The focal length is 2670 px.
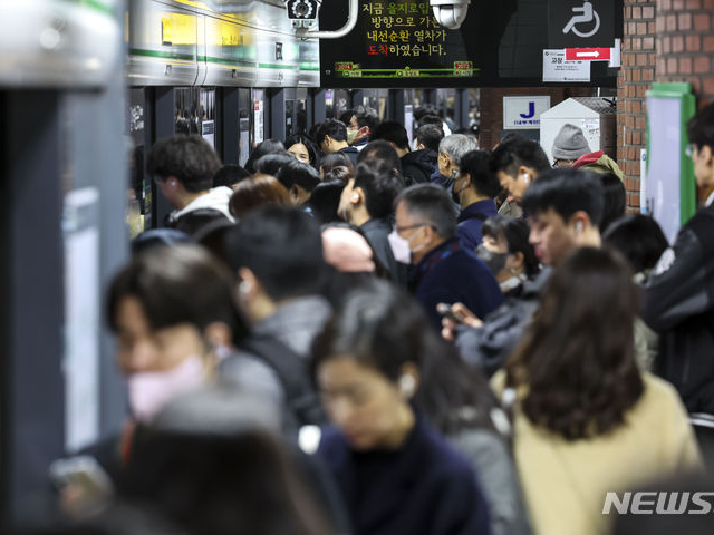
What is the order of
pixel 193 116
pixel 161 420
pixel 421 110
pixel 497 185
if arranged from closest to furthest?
pixel 161 420 < pixel 497 185 < pixel 193 116 < pixel 421 110

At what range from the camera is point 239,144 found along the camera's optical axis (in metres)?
23.1

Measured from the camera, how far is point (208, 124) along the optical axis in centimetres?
2094

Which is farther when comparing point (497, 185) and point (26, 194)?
point (497, 185)

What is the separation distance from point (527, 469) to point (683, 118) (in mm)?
5302

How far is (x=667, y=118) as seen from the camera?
37.6 feet

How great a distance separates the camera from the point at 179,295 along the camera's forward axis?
483 centimetres

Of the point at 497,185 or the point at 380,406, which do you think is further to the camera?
the point at 497,185

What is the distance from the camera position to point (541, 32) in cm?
2184

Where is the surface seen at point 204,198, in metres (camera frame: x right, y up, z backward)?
(-0.59, 0.26, -10.31)

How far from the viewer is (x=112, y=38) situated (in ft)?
18.7

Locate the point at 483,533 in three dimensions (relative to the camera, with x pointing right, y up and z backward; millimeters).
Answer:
(233, -490, -4917)

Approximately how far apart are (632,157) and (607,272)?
9.60 m

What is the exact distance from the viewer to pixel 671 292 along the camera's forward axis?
863 cm

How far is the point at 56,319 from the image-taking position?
5.31 metres

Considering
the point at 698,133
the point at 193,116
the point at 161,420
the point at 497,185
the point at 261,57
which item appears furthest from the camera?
the point at 261,57

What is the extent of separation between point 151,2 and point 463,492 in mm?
11082

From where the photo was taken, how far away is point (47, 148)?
5.24m

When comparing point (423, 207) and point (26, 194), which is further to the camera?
point (423, 207)

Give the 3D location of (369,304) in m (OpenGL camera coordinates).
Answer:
(0.02, -0.07, -5.14)

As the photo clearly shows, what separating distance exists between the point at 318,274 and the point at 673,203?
5.57 m

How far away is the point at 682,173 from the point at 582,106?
367 inches

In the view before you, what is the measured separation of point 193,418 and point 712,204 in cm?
578
